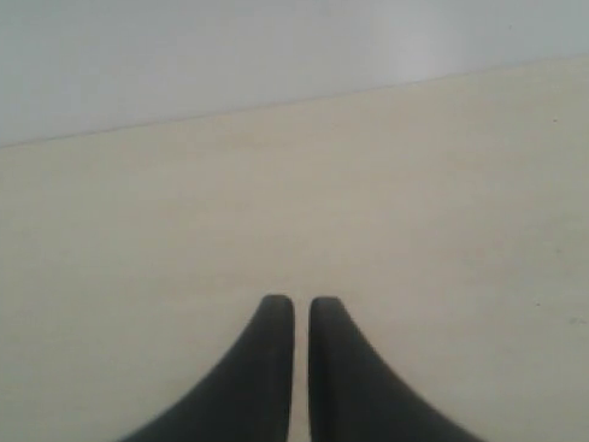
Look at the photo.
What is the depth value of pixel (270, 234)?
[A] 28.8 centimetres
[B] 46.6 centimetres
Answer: [B]
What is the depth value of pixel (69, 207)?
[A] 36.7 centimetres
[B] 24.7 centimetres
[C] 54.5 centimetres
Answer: [C]
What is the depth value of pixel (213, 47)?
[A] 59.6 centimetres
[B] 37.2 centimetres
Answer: [A]
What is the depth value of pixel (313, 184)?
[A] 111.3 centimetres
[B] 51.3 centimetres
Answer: [B]
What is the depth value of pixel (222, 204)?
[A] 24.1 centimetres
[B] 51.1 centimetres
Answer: [B]
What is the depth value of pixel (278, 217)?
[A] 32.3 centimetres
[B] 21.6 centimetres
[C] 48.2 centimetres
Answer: [C]
